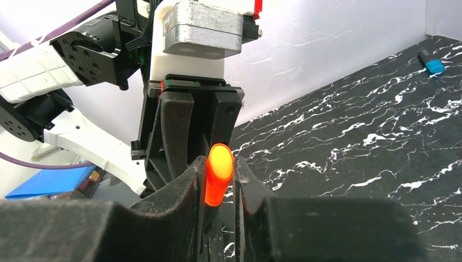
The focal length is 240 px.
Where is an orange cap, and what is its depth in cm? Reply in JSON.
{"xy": [220, 160], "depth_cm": 14.1}
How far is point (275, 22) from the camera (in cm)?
61.2
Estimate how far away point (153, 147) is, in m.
0.199
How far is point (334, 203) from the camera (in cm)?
3.4
